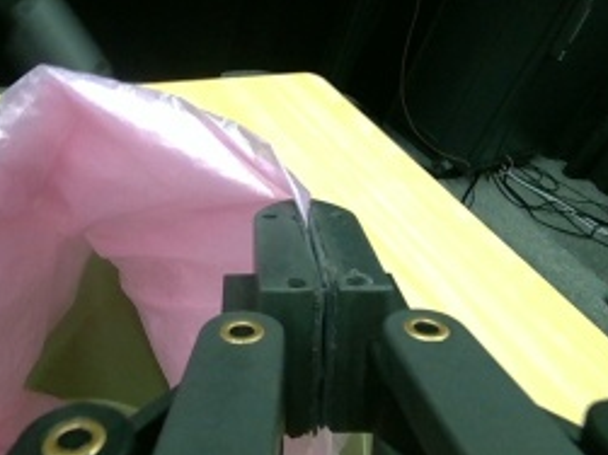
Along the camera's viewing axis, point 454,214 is 59.4 cm out.
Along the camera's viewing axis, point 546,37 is 149.0 cm out.
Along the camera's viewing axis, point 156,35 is 135.8 cm out.
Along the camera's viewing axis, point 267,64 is 166.6 cm out.
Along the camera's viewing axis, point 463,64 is 161.3 cm out.
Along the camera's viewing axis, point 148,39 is 135.4 cm out.
